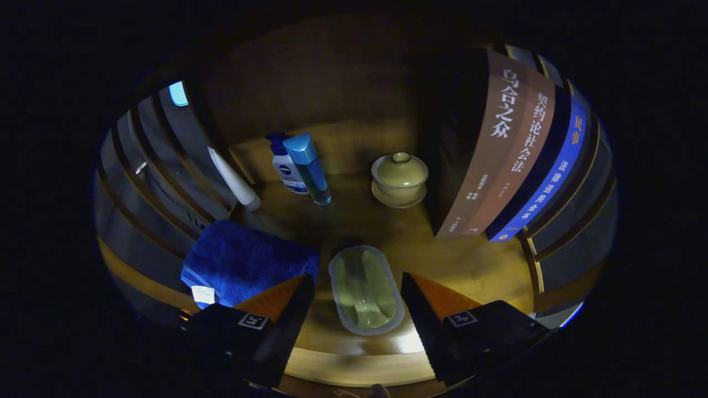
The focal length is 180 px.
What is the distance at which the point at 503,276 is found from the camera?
171mm

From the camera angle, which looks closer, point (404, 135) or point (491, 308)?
point (491, 308)

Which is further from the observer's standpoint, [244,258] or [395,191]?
[395,191]

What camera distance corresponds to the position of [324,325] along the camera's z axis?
172 millimetres

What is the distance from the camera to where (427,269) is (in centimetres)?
20.7

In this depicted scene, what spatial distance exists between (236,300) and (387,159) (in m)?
0.299

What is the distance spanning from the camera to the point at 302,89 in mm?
199

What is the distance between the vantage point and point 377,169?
259mm

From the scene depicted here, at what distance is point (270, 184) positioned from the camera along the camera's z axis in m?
0.361

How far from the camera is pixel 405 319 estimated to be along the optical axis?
0.547 feet

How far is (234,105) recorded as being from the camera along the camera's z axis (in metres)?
0.205

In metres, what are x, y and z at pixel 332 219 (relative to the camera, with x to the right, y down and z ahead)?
(-0.041, 0.023, 0.279)

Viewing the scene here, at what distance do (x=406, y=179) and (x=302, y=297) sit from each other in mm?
199

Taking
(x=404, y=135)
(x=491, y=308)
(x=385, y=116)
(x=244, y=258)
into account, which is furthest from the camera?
(x=404, y=135)

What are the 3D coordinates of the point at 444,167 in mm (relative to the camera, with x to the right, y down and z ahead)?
(99, -51, 186)

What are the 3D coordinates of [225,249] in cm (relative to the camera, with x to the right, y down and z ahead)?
(-17.1, 6.3, 18.3)

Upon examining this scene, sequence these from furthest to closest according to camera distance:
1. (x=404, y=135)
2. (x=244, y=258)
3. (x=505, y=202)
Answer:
1. (x=404, y=135)
2. (x=244, y=258)
3. (x=505, y=202)

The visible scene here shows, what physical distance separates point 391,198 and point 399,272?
0.121 m

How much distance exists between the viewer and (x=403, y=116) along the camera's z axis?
0.236 m

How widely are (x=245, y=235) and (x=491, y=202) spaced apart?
29.7 cm

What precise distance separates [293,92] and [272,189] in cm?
22.6

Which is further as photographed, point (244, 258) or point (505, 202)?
point (244, 258)

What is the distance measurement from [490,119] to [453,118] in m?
0.063
